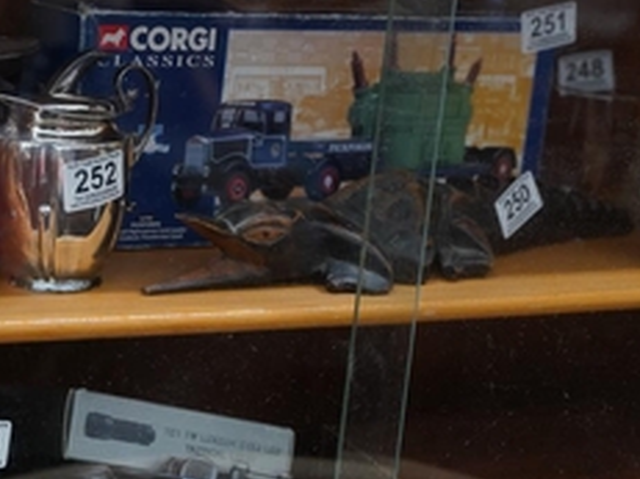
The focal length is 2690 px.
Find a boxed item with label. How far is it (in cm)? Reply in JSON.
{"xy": [292, 95], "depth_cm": 155.6}
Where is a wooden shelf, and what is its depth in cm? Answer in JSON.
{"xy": [264, 311], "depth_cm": 153.2}
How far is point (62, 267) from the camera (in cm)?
151.5
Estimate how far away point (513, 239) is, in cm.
164.2
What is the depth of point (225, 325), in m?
1.530
